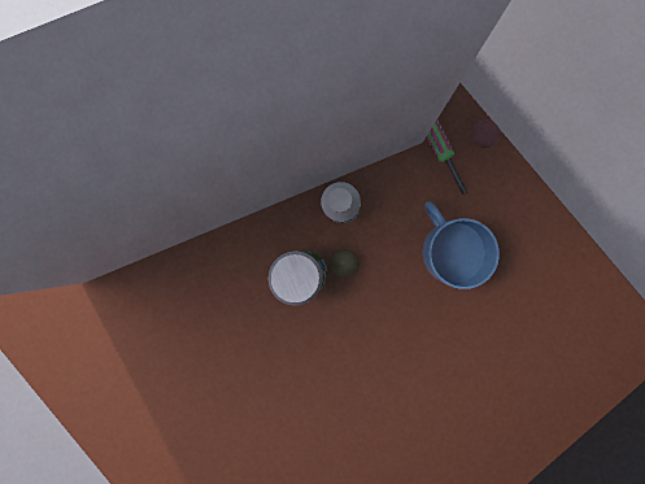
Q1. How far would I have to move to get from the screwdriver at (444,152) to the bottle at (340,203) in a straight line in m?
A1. 0.182

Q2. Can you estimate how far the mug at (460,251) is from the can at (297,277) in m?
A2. 0.249

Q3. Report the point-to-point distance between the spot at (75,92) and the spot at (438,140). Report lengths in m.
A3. 0.638

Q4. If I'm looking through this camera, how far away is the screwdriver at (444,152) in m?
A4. 0.821

